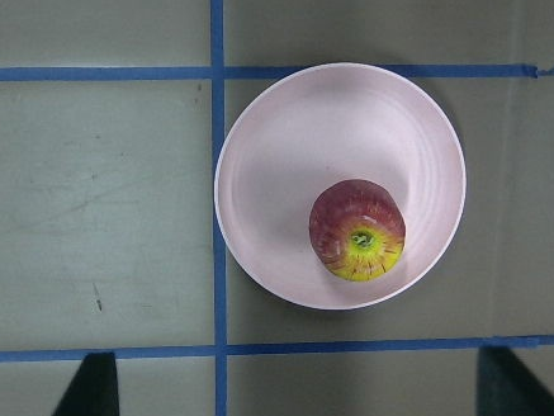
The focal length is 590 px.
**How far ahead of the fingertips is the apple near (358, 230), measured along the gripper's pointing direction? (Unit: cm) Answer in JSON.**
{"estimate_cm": 26.1}

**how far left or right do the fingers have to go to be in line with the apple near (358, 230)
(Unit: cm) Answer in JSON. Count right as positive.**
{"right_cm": 6.8}

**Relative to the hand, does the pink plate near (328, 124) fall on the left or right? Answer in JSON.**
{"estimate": "right"}

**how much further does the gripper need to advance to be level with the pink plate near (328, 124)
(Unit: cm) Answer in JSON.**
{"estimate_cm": 32.2}

